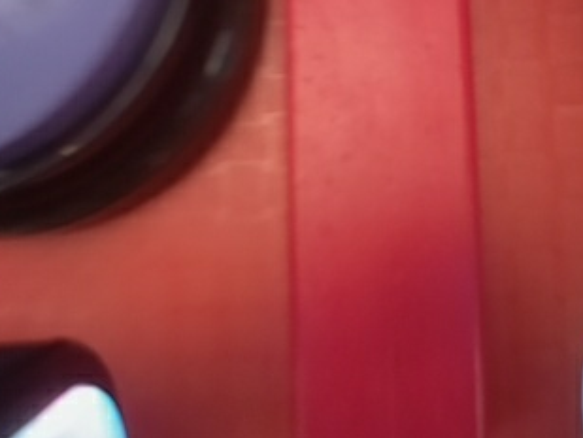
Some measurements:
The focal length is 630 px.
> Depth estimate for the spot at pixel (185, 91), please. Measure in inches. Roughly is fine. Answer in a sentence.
I'd estimate 4 in.
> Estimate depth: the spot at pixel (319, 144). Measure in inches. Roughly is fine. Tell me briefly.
4 in, roughly.
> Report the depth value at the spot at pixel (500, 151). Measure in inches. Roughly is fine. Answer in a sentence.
I'd estimate 4 in.
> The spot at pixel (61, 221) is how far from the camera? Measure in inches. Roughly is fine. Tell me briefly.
Somewhere near 4 in.
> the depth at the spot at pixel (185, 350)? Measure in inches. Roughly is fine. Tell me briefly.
Approximately 4 in.
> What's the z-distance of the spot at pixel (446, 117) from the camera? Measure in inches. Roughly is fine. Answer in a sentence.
It's about 4 in away.
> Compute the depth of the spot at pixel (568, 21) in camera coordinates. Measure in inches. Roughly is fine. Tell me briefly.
Close to 4 in.
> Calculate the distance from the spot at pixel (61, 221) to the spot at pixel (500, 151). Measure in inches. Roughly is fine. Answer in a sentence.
The distance is about 3 in.
